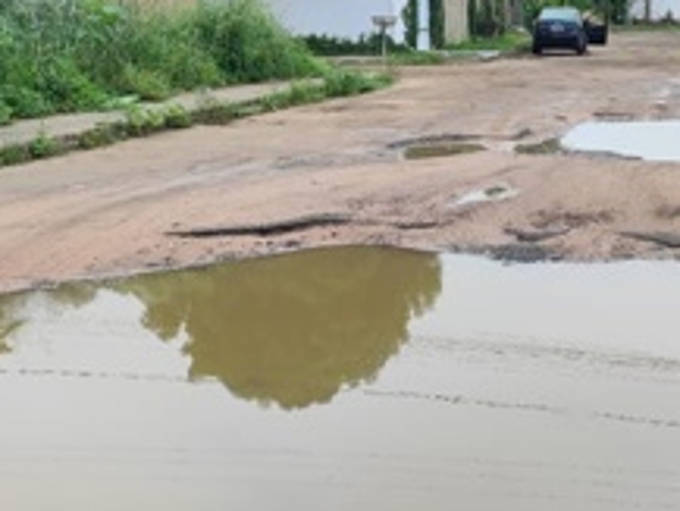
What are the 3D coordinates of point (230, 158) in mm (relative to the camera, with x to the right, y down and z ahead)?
(-1008, -905, 12964)

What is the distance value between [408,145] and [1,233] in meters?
5.12

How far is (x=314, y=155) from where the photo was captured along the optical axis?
12.8 meters

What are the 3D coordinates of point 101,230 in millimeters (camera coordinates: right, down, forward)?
(-1538, -157, 9100)

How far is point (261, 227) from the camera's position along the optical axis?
8.76m

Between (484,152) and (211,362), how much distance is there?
6.84 metres

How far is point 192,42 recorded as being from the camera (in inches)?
843

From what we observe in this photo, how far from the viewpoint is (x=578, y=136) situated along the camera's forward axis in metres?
13.5

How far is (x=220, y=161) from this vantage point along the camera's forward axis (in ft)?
41.7

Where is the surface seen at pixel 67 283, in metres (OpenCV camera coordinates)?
(-1.48, 0.16, 7.65)

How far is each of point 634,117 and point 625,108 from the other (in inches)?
54.4

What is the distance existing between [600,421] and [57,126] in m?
11.1

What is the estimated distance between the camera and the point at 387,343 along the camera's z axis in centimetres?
612

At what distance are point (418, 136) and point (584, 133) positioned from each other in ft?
5.66

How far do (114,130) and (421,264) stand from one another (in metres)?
8.31

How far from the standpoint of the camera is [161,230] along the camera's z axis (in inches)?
352

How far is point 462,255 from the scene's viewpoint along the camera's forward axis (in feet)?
25.6

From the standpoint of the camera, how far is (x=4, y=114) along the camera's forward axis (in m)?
15.4
